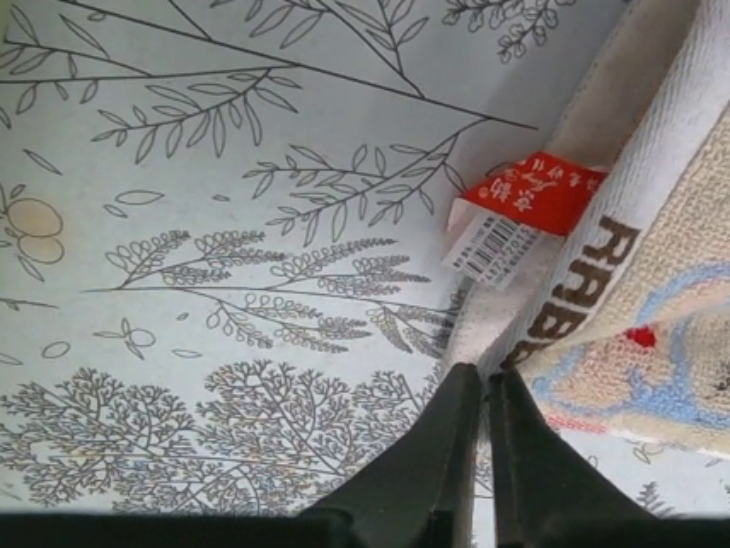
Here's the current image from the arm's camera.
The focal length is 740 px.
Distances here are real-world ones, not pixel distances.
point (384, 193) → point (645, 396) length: 73 mm.
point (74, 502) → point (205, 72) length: 141 mm.
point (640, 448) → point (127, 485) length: 150 mm.
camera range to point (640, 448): 215 mm.
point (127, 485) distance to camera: 220 mm.
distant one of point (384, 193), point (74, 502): Point (74, 502).
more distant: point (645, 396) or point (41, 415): Point (41, 415).
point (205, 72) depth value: 144 mm.
